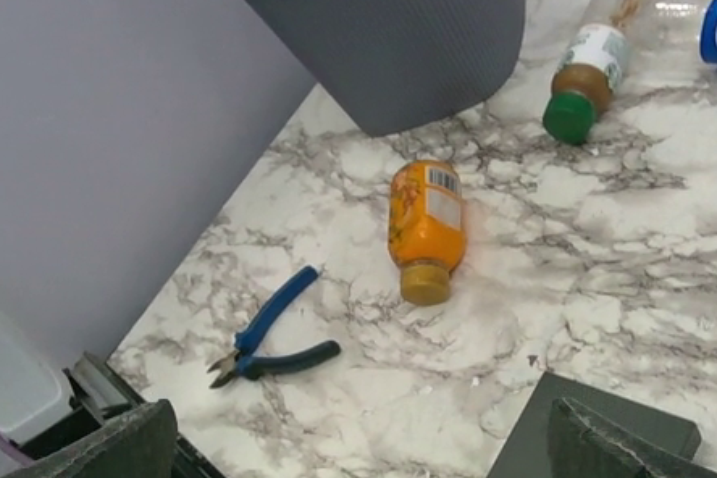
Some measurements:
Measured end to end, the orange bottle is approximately 4.8 in.
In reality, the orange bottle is 2.6 in wide.
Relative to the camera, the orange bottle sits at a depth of 20.1 in.
